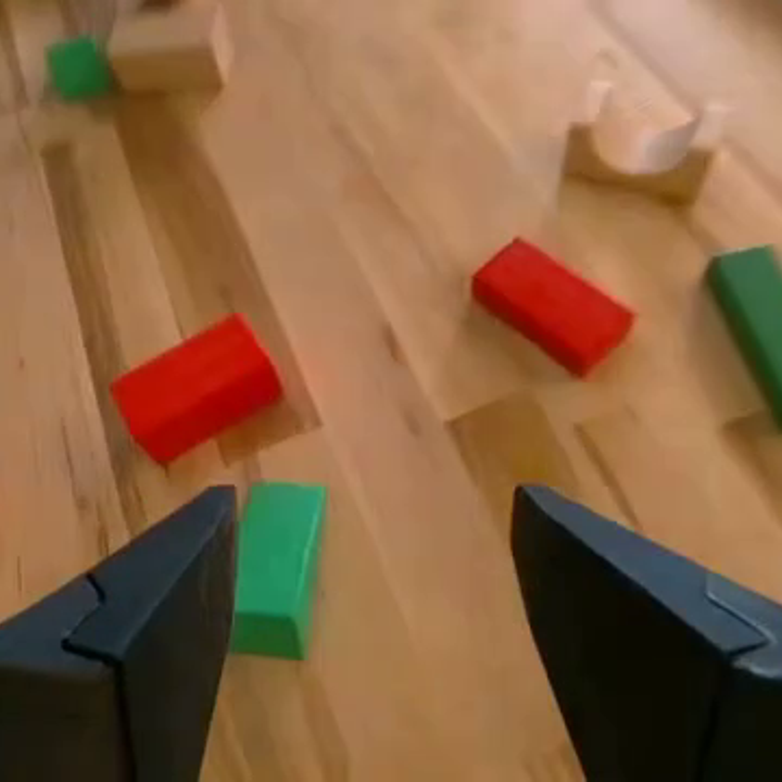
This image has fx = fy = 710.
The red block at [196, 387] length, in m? 0.060 meters
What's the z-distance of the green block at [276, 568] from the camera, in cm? 24.7 centimeters
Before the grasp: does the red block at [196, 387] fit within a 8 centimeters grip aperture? yep
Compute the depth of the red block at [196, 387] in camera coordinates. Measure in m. 0.275 meters
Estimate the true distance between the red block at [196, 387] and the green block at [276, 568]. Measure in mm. 77 millimeters
